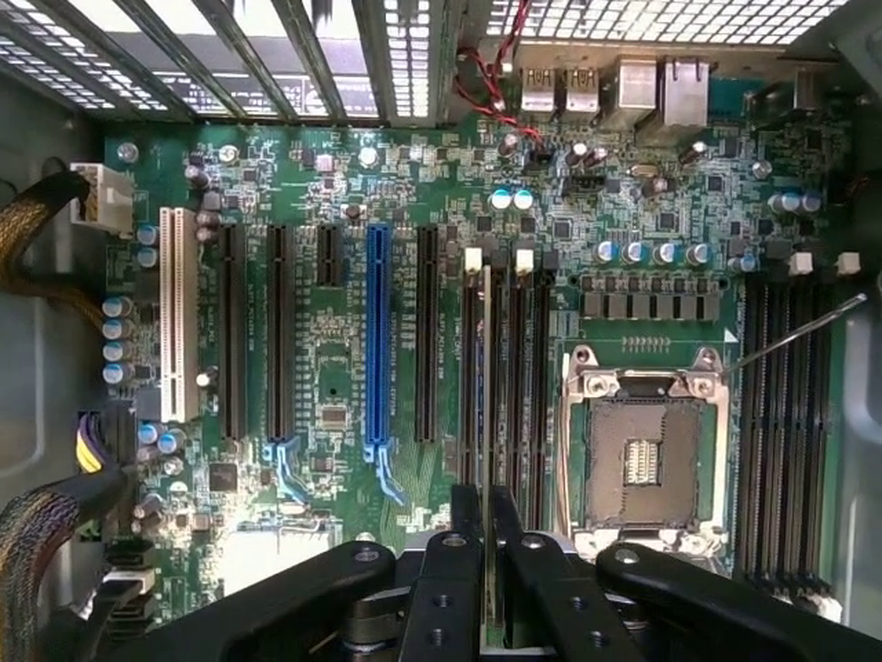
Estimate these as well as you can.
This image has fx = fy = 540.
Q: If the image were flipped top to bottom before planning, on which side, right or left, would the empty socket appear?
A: right
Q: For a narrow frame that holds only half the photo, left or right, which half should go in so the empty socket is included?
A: right
